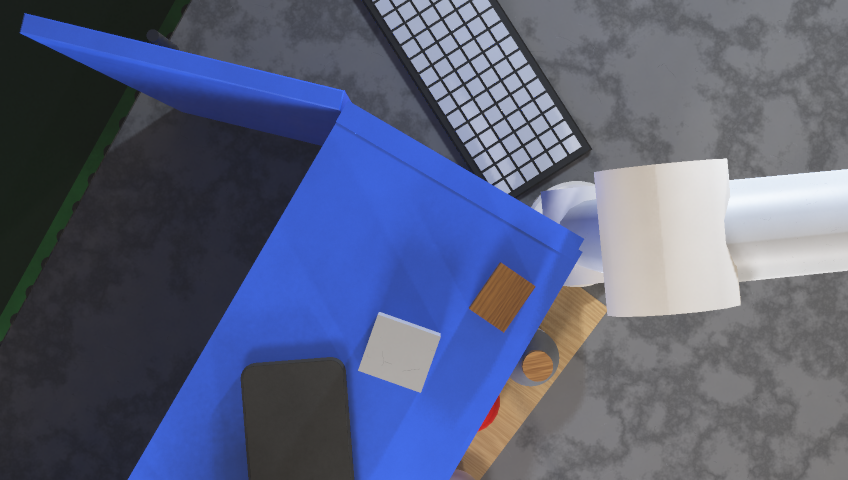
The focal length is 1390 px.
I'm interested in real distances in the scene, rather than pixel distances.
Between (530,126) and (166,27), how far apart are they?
2.830 feet

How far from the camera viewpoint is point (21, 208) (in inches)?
79.70

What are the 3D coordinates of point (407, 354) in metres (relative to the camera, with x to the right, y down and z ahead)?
(-0.011, 0.076, 0.923)

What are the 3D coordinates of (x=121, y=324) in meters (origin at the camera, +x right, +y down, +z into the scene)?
(-0.348, 0.097, 1.601)

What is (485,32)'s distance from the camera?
158.1 centimetres

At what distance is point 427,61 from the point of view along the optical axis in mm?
1581

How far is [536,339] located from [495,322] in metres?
0.51

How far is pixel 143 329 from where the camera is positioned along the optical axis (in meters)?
1.60

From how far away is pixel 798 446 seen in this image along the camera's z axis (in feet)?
5.25

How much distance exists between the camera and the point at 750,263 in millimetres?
932

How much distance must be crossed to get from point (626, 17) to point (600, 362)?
397mm

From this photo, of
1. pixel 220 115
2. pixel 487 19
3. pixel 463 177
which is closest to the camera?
pixel 463 177

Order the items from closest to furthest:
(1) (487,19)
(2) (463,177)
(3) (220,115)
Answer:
(2) (463,177)
(3) (220,115)
(1) (487,19)

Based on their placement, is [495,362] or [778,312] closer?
[495,362]

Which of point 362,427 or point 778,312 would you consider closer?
point 362,427

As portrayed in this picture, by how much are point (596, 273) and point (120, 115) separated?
3.543 feet

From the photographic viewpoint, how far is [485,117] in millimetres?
1585

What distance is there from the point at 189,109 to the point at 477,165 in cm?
33.1

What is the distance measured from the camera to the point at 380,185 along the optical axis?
0.95 metres

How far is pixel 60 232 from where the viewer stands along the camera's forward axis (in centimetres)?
223.2

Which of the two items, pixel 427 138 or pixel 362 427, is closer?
pixel 362 427

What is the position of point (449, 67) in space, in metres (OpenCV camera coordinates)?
(0.029, -0.196, 1.581)

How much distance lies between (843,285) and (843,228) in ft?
2.29
